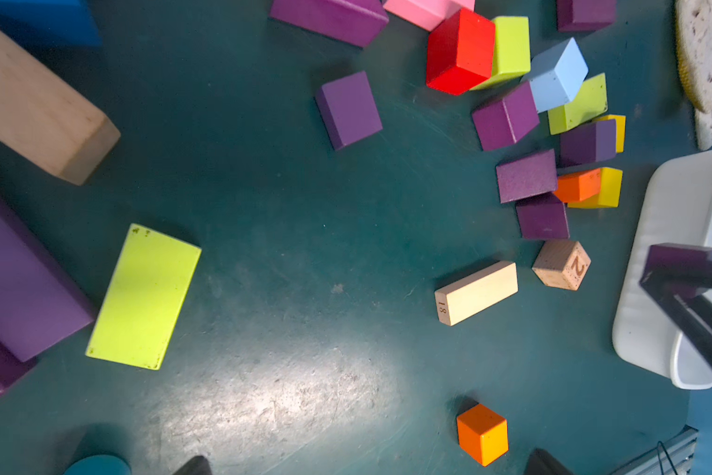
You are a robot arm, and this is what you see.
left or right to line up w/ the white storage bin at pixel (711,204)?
Right.

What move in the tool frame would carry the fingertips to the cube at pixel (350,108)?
0.8 centimeters left, 9.0 centimeters up, 13.5 centimeters forward.

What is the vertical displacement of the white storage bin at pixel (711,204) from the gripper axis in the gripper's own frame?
1.6 centimeters up.

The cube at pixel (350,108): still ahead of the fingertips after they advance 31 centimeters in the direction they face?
Nope.

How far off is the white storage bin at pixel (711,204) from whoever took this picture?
About 29.7 centimeters.

